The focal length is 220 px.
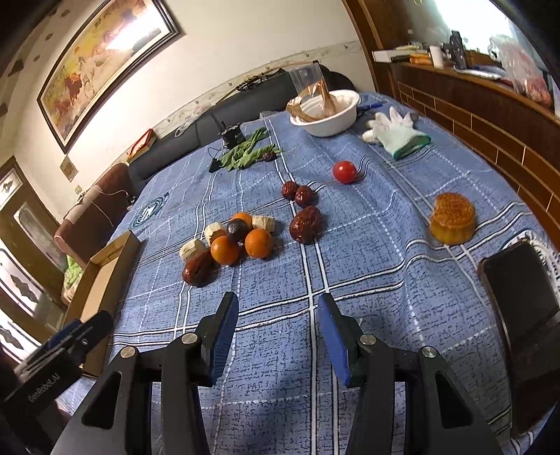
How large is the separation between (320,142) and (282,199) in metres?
0.163

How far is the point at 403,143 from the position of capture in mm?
240

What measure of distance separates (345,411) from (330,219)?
186 millimetres

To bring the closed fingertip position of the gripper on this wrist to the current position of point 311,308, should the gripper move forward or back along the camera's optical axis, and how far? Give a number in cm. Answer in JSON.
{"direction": "forward", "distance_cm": 3.3}

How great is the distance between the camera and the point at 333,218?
0.230 m

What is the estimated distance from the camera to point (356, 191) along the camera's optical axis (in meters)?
0.243

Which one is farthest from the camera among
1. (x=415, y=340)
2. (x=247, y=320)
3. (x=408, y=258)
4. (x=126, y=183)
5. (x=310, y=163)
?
(x=126, y=183)

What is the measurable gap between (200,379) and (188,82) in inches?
71.55

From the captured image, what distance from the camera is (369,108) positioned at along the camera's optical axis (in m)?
0.395

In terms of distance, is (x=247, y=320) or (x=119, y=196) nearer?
(x=247, y=320)

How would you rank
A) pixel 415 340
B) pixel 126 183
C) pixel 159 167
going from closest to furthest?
1. pixel 415 340
2. pixel 159 167
3. pixel 126 183

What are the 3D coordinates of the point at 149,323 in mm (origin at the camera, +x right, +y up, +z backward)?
(-163, -105, -228)

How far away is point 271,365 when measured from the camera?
0.452 ft

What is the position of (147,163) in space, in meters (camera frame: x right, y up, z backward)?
(-1.034, 0.629, -1.420)

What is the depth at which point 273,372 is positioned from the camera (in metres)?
0.131

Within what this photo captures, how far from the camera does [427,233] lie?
155 mm

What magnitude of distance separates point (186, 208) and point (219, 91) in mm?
1377

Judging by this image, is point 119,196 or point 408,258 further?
point 119,196

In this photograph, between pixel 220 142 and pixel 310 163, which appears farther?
pixel 220 142

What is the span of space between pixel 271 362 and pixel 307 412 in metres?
0.046

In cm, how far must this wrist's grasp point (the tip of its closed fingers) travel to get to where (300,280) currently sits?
6.5

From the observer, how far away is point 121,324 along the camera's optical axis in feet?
0.814

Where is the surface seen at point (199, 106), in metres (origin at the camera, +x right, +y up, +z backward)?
(-0.589, 1.035, -1.332)

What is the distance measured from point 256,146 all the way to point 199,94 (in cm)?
130.6

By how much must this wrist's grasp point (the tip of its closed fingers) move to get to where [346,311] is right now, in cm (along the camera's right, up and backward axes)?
(5.2, -1.6, -2.2)

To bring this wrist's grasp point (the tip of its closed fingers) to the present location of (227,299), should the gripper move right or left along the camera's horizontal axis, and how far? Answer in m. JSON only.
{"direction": "left", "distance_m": 0.027}

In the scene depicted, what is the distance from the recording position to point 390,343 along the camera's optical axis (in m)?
0.123
